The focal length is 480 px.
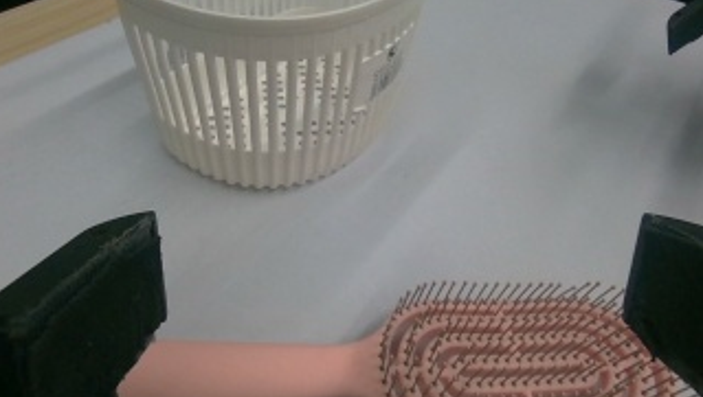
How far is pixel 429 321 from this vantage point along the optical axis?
20.3cm

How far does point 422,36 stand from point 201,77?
0.234 m

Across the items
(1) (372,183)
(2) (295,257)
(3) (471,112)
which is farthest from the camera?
(3) (471,112)

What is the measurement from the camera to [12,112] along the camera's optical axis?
272 millimetres

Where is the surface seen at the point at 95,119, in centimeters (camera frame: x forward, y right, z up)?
(27.6, -14.9, 4.6)

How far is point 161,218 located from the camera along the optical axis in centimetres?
23.6

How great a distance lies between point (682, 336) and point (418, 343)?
12.6 centimetres

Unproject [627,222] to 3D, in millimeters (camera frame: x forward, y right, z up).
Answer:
(271, 158, -14)

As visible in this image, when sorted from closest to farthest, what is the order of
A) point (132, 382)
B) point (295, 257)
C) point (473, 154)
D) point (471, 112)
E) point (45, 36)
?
point (132, 382)
point (295, 257)
point (473, 154)
point (471, 112)
point (45, 36)

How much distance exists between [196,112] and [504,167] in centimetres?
18.0

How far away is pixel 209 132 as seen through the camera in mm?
220

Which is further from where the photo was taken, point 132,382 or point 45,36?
point 45,36

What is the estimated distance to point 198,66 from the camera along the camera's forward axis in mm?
195

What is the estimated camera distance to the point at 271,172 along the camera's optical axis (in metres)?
0.237

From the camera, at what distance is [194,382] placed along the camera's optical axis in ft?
0.537

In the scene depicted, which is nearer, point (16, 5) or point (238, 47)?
point (238, 47)

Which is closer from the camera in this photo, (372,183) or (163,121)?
(163,121)

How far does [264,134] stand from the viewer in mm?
220

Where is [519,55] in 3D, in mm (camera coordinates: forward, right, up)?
(376, 133, 113)

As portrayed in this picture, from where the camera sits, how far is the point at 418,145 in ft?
0.966

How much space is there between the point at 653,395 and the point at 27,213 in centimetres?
29.1

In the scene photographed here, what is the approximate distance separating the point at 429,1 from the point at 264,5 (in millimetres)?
182

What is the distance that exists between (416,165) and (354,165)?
3.7cm
